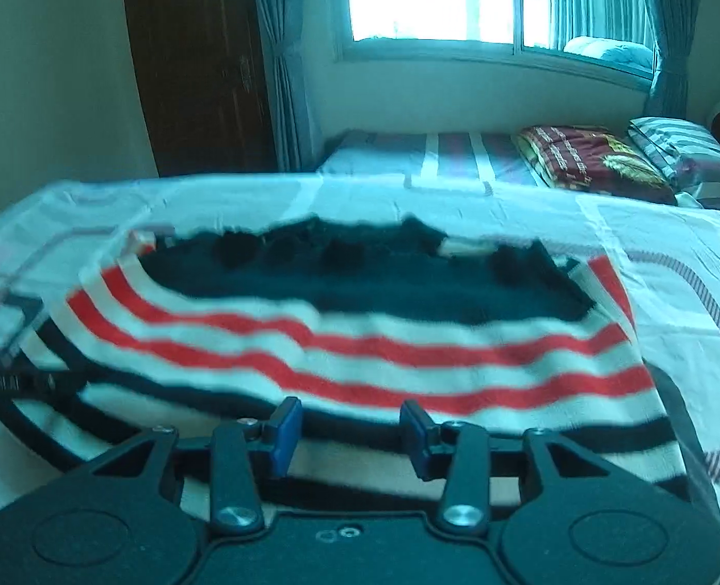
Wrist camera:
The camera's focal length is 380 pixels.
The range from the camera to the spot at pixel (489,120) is 1.630 metres.
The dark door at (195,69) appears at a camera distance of 1.671 metres.
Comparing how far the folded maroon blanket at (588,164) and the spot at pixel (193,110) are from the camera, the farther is the spot at pixel (193,110).
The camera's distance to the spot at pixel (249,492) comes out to 0.062 metres.
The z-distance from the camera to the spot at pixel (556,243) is 0.335 metres.
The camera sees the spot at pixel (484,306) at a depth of 0.256 metres.
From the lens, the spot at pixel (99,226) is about 0.448 metres away.
